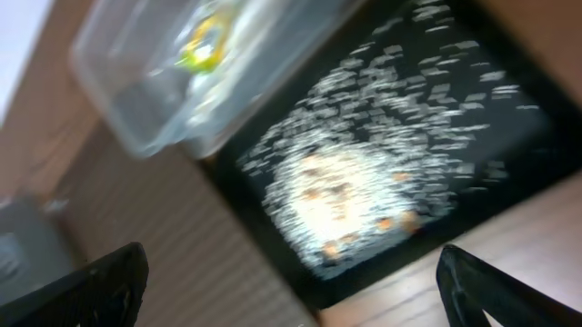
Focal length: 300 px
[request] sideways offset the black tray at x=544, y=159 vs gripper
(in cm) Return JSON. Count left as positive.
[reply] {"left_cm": -19.8}
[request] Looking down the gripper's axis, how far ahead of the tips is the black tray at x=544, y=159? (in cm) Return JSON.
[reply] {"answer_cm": 13.7}
